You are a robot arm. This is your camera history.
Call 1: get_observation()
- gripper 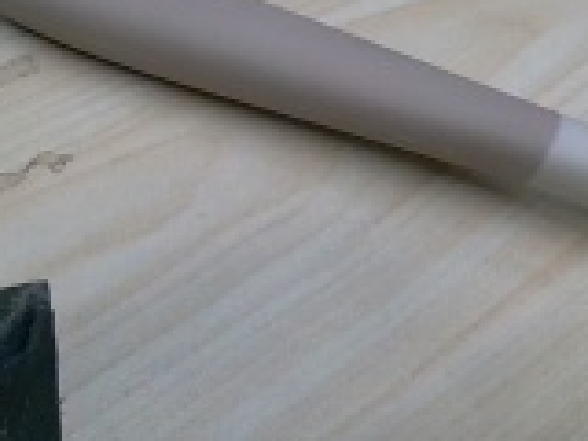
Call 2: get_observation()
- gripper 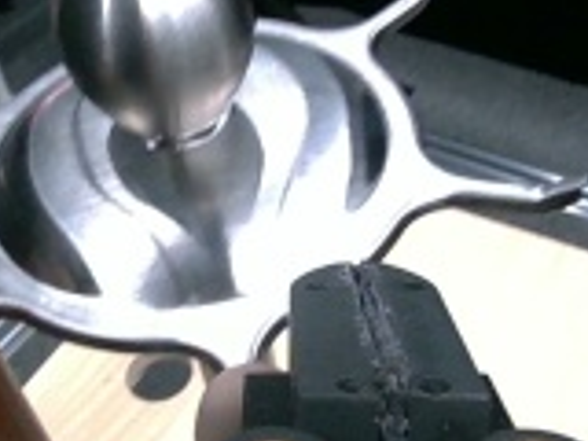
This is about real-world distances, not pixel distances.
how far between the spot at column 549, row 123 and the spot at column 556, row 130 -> The distance is about 2.9 centimeters.
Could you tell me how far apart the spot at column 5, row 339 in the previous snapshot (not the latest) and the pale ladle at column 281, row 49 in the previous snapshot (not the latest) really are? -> About 9.2 centimeters, straight-line.
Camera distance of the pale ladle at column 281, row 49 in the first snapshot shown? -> Estimated at 15.7 centimeters.
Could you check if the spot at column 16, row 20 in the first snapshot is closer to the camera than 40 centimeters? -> yes
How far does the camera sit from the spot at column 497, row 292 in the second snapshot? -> That's 60.9 centimeters.
